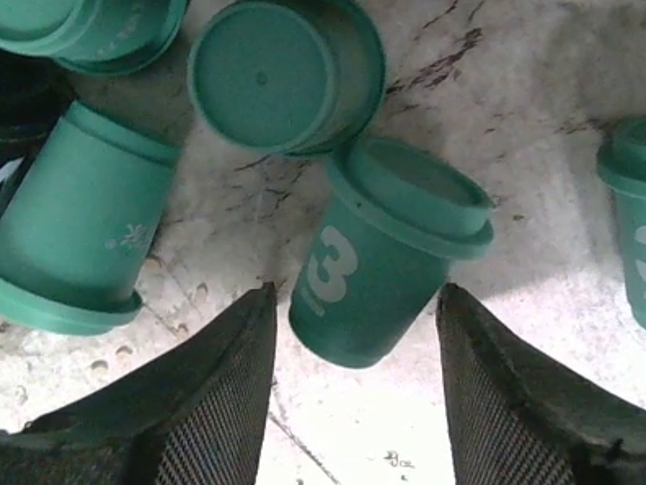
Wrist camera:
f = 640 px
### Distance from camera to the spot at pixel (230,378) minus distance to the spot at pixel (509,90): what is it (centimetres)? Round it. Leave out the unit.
-4

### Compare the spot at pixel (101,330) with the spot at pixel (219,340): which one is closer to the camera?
spot at pixel (219,340)

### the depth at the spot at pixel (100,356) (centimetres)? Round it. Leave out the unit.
17

